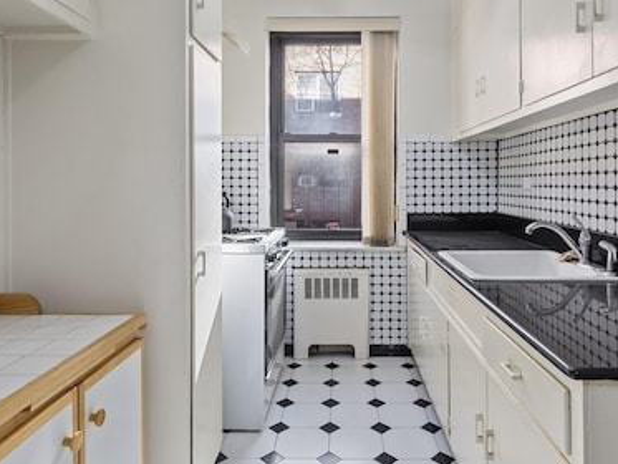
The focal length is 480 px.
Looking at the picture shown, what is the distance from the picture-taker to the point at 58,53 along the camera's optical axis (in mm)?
1553

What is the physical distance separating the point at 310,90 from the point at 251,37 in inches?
21.7

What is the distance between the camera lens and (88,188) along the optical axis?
159cm

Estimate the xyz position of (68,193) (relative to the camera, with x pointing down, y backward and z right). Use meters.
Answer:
(-0.13, -1.59, -0.78)

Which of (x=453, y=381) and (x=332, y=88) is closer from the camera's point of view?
(x=453, y=381)

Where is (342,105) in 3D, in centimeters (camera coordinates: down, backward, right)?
(-92, -341, 24)

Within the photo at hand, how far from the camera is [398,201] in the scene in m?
3.30

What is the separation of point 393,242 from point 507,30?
162 cm

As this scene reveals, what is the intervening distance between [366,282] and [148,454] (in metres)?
1.88

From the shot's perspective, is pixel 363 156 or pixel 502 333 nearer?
pixel 502 333

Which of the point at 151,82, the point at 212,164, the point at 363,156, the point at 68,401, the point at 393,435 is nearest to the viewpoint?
the point at 68,401

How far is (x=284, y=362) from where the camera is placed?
10.5ft

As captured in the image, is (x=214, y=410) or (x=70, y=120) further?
(x=214, y=410)

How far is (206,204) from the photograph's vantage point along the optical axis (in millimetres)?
1763

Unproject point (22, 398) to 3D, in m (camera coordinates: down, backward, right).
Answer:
(0.31, -0.95, -0.54)

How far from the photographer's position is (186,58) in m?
1.53

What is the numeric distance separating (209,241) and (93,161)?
49 centimetres

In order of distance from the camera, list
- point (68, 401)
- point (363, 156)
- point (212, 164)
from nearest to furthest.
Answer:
point (68, 401) → point (212, 164) → point (363, 156)

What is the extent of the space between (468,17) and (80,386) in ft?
8.57

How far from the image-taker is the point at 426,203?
3260mm

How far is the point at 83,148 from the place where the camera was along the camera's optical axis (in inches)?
62.2

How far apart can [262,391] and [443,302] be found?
950mm

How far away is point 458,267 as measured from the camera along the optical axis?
1.83 m
